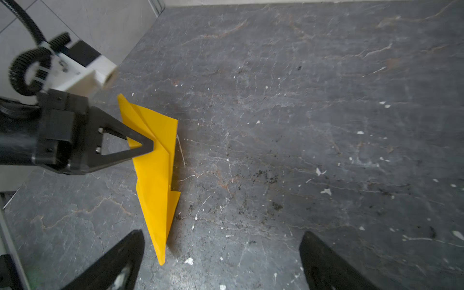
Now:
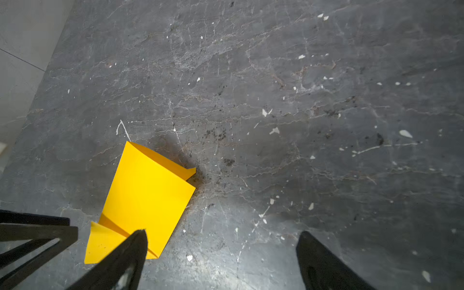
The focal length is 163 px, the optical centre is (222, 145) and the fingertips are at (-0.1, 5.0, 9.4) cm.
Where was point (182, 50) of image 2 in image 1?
[246, 92]
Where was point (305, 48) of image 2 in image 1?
[364, 126]
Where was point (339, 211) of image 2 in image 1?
out of view
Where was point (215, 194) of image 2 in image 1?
[259, 233]
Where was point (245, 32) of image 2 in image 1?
[308, 95]
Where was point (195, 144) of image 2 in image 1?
[245, 179]
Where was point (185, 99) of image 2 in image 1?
[242, 135]
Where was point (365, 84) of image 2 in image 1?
[421, 177]
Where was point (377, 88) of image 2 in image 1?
[432, 184]
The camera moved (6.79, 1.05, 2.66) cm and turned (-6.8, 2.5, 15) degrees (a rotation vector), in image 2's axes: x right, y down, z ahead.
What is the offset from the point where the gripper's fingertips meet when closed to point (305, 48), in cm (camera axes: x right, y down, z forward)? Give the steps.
Same point in image 1: (364, 126)
Lens distortion: small
With the camera's turn undone = (364, 126) rotated by (6.8, -2.5, -15) degrees = (344, 72)
Shift in x = 344 − 305 = 39 px
Pixels from centre = 344 − 222 = 122 px
Depth = (focal length × move right − pixels from centre × move ahead) ÷ shift = (163 × 6.79 − 122 × 2.66) ÷ 39 = (1106.77 − 324.52) ÷ 39 = 782.25 ÷ 39 = 20.1 cm
Right of the camera ≈ 10.3 cm
Down from the camera ≈ -11.2 cm
From the fingertips = (right, down, depth) − fingertips = (10.3, -11.2, 20.1) − (-0.1, 5.0, 9.4) = (10.4, -16.2, 10.7) cm
Is that point where the fingertips would close? no
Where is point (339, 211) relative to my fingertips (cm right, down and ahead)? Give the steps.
Same point in image 1: out of view, so can't triangulate
Estimated depth ≈ 14.9 cm
Right of the camera ≈ 10.8 cm
Down from the camera ≈ 5.7 cm
From the fingertips = (right, down, depth) − fingertips = (10.8, 5.7, 14.9) − (-0.1, 5.0, 9.4) = (10.9, 0.7, 5.5) cm
Is that point where the fingertips would close? no
